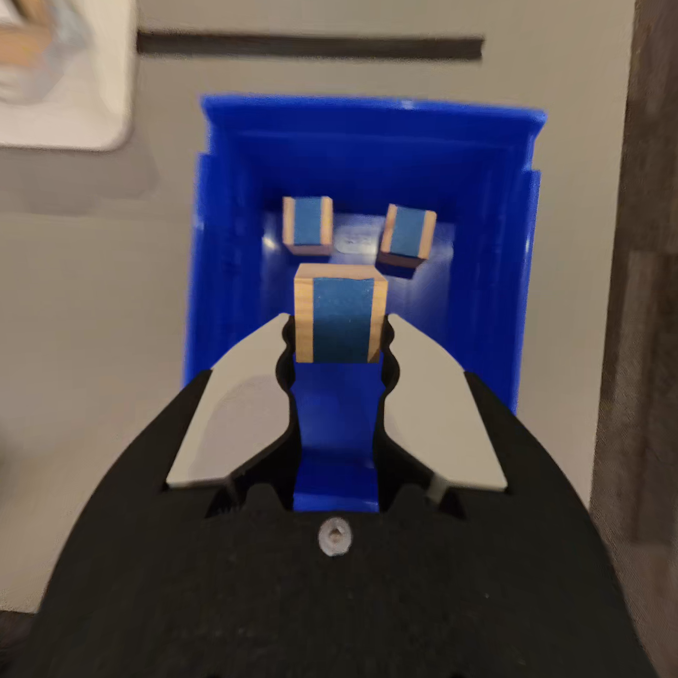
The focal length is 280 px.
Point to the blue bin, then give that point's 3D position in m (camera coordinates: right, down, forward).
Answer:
(367, 154), at (0.021, -0.138, 0.213)

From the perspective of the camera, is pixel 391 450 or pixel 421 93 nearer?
pixel 391 450

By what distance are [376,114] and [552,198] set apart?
0.200 m

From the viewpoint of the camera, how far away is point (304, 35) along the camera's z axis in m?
0.274

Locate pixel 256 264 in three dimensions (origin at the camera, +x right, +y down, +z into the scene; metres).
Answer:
(-0.077, -0.069, 0.264)

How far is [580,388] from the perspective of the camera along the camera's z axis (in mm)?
273

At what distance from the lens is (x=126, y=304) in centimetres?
28.7

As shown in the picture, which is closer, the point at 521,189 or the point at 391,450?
the point at 391,450

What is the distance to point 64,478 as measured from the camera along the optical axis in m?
0.294

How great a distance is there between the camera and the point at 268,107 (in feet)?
0.583

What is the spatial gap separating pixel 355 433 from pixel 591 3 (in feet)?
1.504

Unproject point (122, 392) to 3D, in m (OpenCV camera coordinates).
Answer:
(-0.221, 0.055, 0.289)

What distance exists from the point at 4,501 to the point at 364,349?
43.2cm

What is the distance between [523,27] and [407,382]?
1.260 feet

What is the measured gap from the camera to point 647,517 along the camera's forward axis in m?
0.965

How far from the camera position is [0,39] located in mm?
136

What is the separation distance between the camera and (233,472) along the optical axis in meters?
0.063

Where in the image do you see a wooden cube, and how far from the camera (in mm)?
(340, 315), 122 mm

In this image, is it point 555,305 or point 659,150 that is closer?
point 555,305
